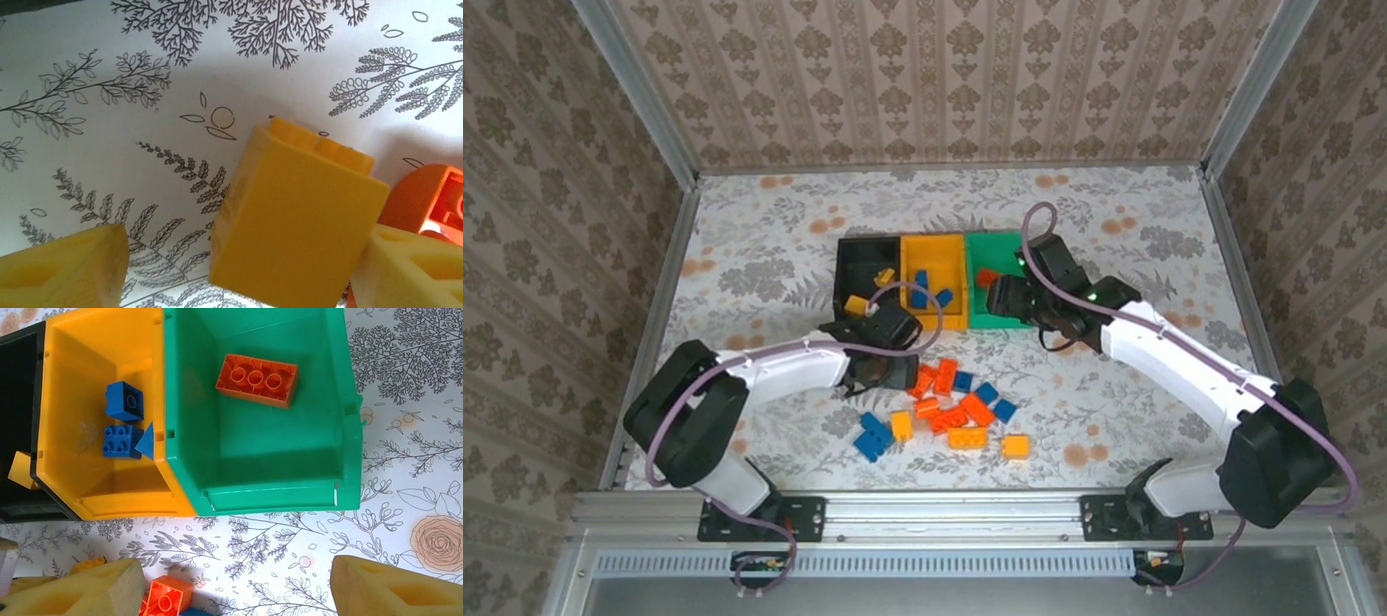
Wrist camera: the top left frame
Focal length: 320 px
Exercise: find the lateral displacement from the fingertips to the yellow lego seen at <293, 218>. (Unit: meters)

right by 0.013 meters

